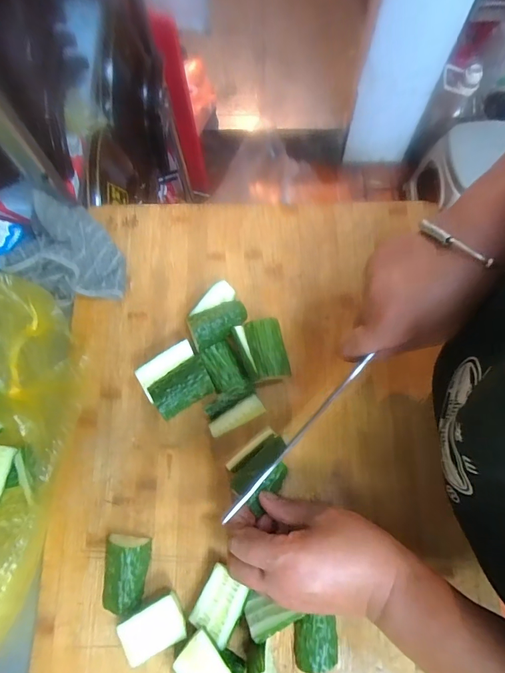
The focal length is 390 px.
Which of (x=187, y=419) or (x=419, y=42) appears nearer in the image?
(x=187, y=419)

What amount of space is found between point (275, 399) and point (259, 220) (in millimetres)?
203

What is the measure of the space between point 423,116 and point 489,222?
1.246 metres

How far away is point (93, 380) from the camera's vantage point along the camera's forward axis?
0.387 metres

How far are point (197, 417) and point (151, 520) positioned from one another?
0.332 feet

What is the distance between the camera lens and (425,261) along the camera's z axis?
10.60 inches

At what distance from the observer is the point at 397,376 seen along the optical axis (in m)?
0.374

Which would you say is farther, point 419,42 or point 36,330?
point 419,42

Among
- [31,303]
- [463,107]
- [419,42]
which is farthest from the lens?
[463,107]

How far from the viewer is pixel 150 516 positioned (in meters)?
0.351

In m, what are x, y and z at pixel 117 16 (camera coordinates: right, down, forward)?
(-0.255, -0.603, 0.774)

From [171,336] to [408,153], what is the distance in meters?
1.356

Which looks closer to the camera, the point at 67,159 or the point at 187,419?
the point at 187,419

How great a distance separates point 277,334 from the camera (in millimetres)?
368

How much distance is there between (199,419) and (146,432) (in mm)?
52

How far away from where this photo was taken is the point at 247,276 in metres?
0.421

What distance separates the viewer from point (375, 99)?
1.197 m

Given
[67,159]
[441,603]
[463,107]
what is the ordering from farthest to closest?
[463,107]
[67,159]
[441,603]

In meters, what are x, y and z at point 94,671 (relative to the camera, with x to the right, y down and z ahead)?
(-0.132, 0.280, 0.313)

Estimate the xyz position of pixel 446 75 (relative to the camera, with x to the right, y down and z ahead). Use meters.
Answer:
(0.565, -0.756, 1.157)

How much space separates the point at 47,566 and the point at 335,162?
140.9cm

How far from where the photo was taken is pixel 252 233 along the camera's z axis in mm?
435

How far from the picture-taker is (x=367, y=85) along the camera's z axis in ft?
3.786
